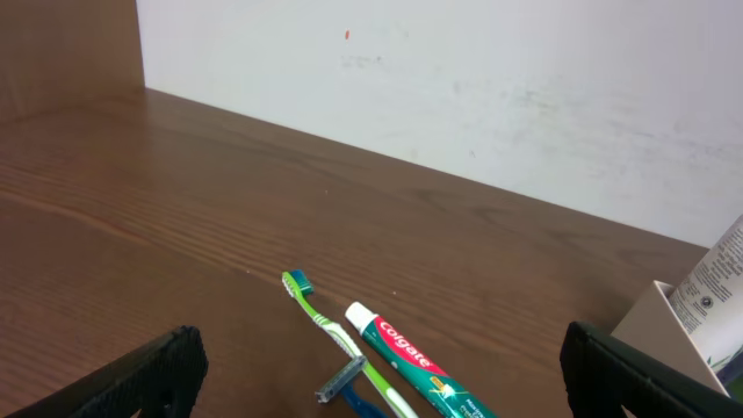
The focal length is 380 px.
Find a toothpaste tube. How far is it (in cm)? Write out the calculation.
Location: (401, 353)
Endpoints: (407, 378), (426, 356)
Apparent size = √((426 − 407)² + (378 − 356)²) = 29 px
Actual size ≈ 2.1 cm
Depth = focal length × actual size / apparent size = 380 × 2.1 / 29 = 27.5 cm
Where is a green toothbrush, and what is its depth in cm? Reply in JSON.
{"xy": [295, 280], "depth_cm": 33.0}
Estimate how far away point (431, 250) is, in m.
0.430
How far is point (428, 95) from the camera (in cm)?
56.9
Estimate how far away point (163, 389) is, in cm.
7.9
